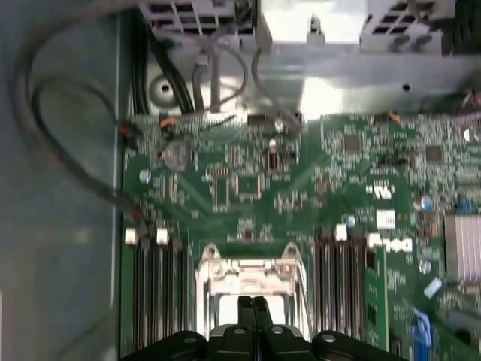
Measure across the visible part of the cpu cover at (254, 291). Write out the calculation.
True size ≈ 7.6 cm
Edge pixels: (195, 292), (307, 291)
Size in pixels = sqrt((307 - 195)^2 + (292 - 291)^2) = 112 px
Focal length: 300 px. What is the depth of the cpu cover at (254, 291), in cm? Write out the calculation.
Distance = focal length * true size / size in pixels = 300 * 7.6 / 112 = 20.4 cm
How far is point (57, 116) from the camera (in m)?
0.139
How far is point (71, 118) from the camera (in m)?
0.151
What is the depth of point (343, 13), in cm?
13.1
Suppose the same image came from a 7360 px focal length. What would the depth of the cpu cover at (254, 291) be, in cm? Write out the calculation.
Distance = focal length * true size / size in pixels = 7360 * 7.6 / 112 = 499.4 cm
